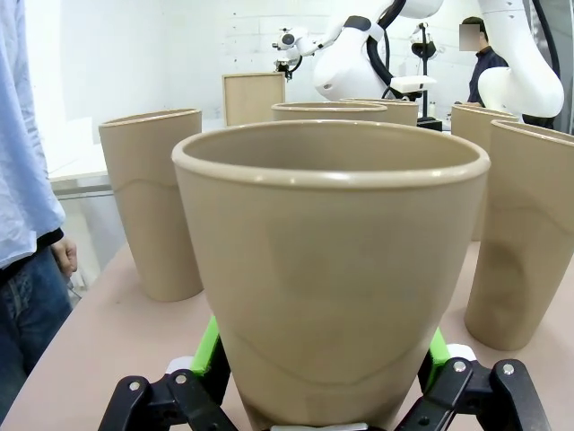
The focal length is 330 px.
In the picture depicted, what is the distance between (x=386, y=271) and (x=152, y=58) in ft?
9.749

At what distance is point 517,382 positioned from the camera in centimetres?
7.4

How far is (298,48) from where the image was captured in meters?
1.755

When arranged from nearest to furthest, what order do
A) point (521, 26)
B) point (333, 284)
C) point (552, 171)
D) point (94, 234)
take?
point (333, 284), point (552, 171), point (521, 26), point (94, 234)

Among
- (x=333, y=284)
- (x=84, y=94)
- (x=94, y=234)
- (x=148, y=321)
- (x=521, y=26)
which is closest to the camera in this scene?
(x=333, y=284)

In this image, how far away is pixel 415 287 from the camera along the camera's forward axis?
0.067 metres

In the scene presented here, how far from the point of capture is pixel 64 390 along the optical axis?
16.9 centimetres

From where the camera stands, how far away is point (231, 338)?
0.083 metres

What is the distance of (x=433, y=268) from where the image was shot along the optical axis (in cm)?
6.6

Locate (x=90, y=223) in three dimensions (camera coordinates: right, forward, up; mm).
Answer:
(-1156, 1666, -14)

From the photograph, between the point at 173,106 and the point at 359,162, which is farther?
the point at 173,106

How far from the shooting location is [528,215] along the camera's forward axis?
0.152 metres

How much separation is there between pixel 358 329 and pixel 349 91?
507mm

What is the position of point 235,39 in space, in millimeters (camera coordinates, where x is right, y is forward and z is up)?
(-510, 2824, 1780)

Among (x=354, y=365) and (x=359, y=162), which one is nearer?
(x=354, y=365)

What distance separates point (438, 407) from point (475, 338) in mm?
173

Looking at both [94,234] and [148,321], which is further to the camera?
[94,234]

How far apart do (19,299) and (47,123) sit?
4.653 ft

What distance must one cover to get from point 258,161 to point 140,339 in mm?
189

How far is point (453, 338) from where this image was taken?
21.4cm

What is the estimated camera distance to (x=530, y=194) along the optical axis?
0.148m

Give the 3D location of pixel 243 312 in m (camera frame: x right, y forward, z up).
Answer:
(-0.010, 0.073, -0.021)

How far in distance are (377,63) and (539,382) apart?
1.661 feet
